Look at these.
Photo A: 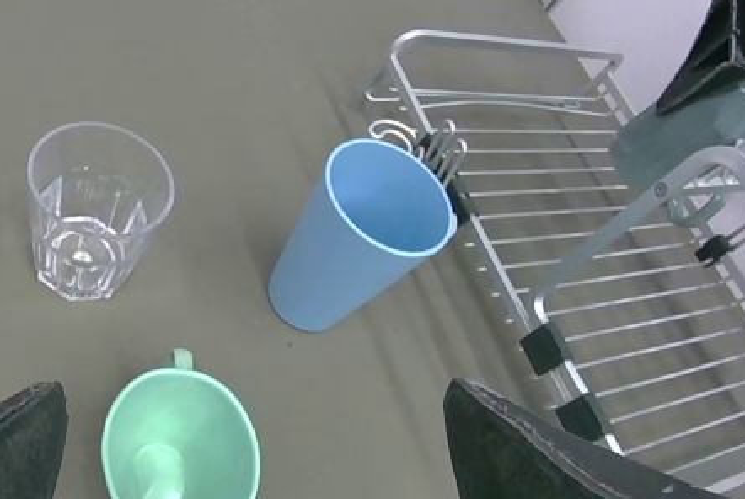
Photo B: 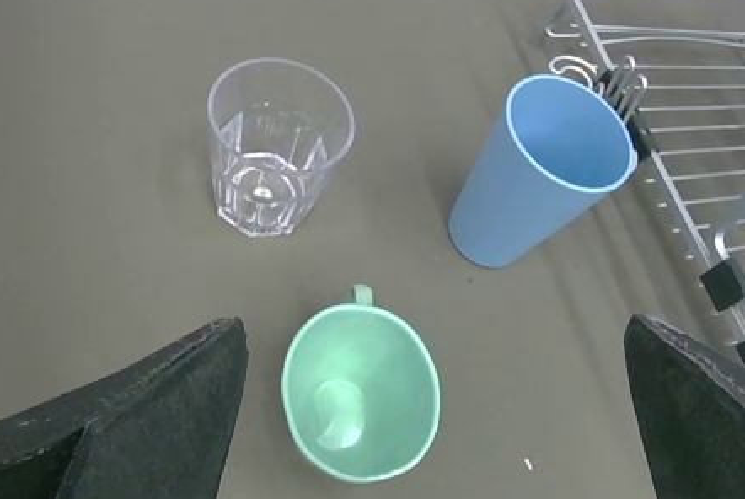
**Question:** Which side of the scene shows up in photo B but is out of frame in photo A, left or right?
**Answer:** Left.

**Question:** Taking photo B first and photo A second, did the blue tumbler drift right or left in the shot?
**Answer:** Left.

